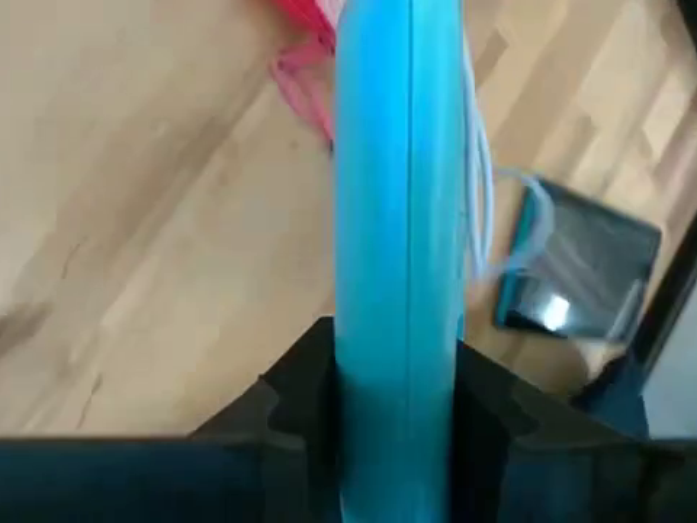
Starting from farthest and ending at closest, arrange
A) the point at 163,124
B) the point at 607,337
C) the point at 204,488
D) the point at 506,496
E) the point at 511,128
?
1. the point at 607,337
2. the point at 511,128
3. the point at 163,124
4. the point at 506,496
5. the point at 204,488

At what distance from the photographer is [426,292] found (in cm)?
7.4

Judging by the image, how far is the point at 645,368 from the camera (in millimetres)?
437

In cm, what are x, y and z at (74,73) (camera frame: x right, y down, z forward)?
(-10.9, -7.5, 18.3)

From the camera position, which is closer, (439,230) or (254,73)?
(439,230)

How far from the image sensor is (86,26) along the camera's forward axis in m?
0.18

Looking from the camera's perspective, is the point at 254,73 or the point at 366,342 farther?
the point at 254,73

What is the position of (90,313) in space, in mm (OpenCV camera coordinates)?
(-112, 22, 202)

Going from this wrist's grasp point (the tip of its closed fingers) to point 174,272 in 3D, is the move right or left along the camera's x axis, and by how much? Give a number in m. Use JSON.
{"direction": "left", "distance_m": 0.088}

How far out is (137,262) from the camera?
20.8 centimetres

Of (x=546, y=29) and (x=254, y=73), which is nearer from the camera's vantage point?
(x=254, y=73)

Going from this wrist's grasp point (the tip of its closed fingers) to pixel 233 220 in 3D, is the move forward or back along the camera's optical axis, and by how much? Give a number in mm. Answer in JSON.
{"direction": "forward", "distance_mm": 119}

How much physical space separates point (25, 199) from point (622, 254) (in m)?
0.43

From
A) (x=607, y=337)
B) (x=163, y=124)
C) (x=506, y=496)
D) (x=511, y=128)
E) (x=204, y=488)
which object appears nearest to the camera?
(x=204, y=488)

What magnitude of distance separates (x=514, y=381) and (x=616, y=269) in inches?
15.23

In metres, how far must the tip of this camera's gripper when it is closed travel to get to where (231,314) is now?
0.14

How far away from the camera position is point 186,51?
0.667 feet

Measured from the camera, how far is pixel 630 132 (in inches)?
15.50

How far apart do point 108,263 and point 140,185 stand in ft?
0.12

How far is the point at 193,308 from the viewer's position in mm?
226

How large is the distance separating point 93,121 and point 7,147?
33 mm

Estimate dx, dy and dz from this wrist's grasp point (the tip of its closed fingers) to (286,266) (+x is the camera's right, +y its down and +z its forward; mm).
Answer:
(-39, -16, 139)

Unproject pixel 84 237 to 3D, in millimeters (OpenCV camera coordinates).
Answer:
(-112, -10, 196)

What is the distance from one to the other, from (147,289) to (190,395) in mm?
59

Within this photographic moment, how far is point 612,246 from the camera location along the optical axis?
1.303 feet

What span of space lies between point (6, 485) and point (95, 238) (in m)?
0.19

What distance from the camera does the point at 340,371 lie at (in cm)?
7.9
